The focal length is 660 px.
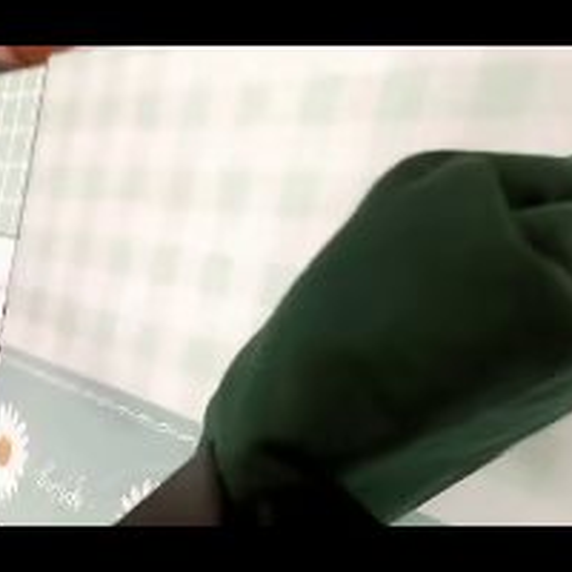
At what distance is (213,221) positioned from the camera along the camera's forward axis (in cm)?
62.3

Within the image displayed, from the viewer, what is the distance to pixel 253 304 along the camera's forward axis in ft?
1.895

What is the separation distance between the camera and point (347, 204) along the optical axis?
524 millimetres

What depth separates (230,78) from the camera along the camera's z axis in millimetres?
632

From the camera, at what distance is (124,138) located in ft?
2.398

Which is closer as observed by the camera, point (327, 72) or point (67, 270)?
point (327, 72)

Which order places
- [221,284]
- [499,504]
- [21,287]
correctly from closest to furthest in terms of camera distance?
[499,504], [221,284], [21,287]

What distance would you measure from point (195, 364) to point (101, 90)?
368 mm

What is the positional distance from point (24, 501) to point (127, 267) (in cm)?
33.7

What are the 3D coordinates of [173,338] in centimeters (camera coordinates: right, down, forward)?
(-11.2, 5.2, 64.0)

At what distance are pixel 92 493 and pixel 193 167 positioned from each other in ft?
1.208

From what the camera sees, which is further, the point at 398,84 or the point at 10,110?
the point at 10,110

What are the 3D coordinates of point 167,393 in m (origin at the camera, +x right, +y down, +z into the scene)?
(-0.117, 0.106, 0.637)

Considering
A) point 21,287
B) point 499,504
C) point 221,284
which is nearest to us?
point 499,504

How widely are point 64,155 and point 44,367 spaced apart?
0.265 metres

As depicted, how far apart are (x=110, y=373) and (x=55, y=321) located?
0.131 m

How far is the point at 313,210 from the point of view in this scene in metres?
0.545

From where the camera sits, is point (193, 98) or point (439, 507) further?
point (193, 98)

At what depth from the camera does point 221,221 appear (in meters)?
0.615

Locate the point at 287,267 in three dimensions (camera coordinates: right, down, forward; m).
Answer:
(0.001, -0.016, 0.556)

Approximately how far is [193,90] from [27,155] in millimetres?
326

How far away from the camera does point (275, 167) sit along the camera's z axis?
1.900 ft

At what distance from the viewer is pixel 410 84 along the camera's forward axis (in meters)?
0.501
